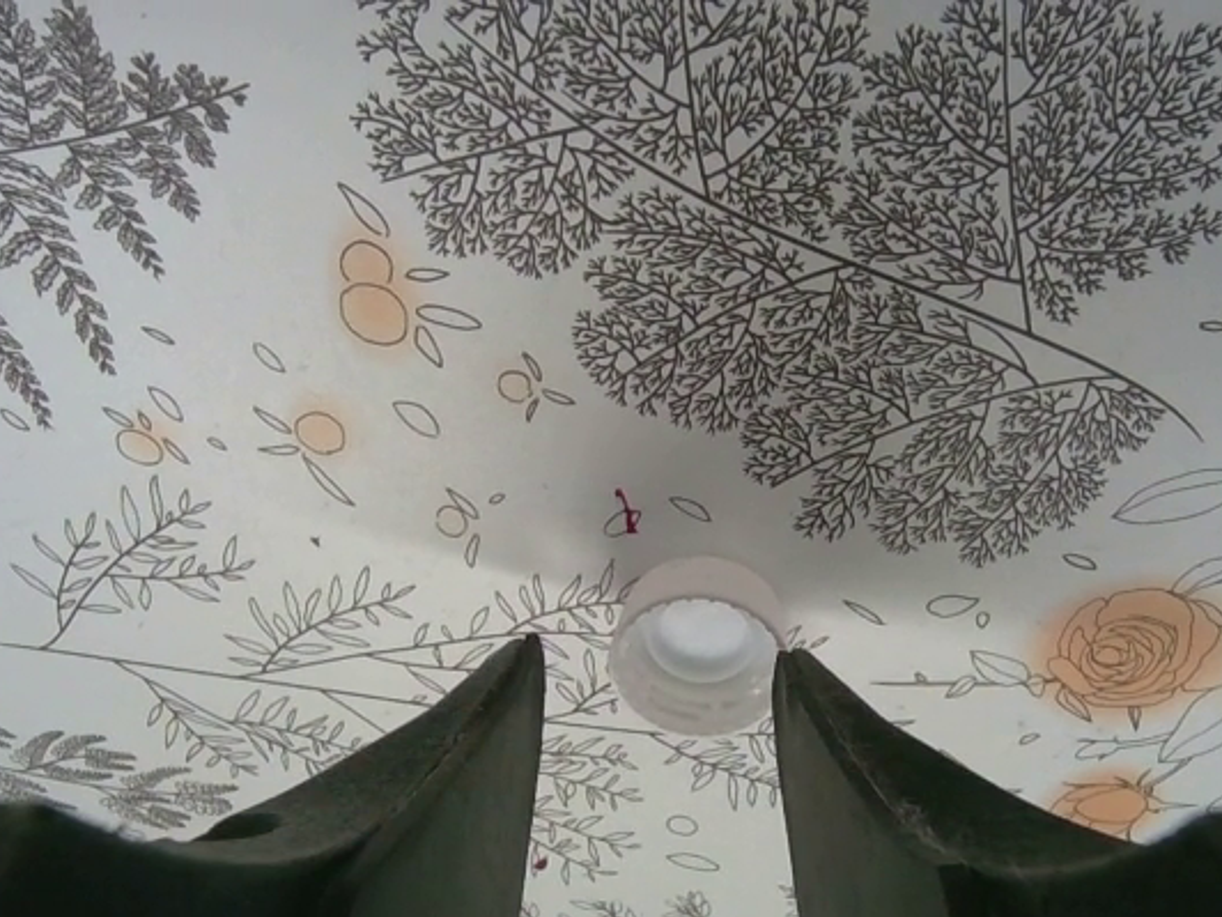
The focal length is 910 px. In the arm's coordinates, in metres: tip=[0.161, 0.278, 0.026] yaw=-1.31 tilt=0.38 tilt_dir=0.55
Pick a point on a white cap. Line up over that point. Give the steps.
White cap: pixel (697, 642)
Going straight down, the gripper lands at: (666, 625)
Error right in the picture ≈ 0.005 m
Error up in the picture ≈ -0.003 m
Picture right, in the arm's axes = (cos(yaw), sin(yaw)) = (cos(-1.31), sin(-1.31)) = (0.258, -0.966)
Picture up, in the arm's axes = (-sin(yaw), cos(yaw)) = (0.966, 0.258)
Move = error right × picture right + error up × picture up = 0.005 × (0.258, -0.966) + (-0.003) × (0.966, 0.258) = (-0.002, -0.006) m
Goal = tip + move = (0.161, 0.278) + (-0.002, -0.006) = (0.159, 0.272) m
Distance to move = √((-0.002)² + (-0.006)²) = 0.006 m
Lined up before moving (within 0.02 m)? 0.006 < 0.02, so yes
